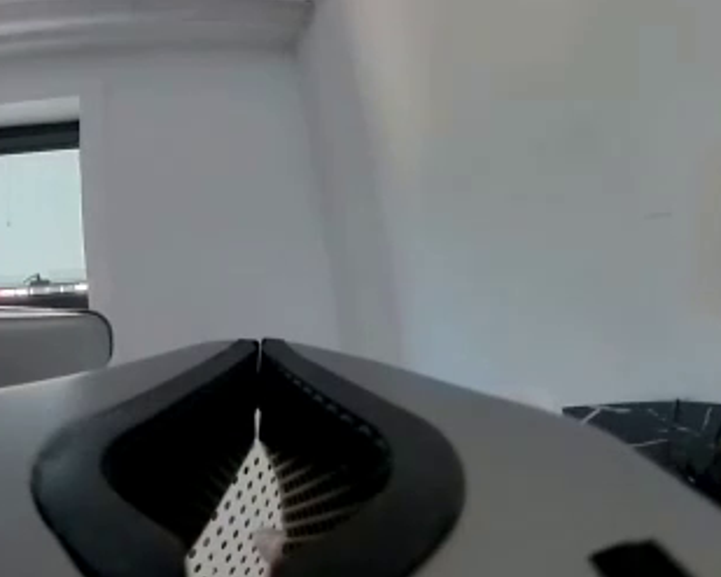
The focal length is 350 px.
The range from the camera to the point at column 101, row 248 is 115.5 cm.
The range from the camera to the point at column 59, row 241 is 135.0 cm.
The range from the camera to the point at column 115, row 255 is 118.7 cm.
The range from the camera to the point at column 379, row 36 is 88.4 cm.
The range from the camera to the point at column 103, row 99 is 105.2 cm.
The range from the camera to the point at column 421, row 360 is 116.2 cm.
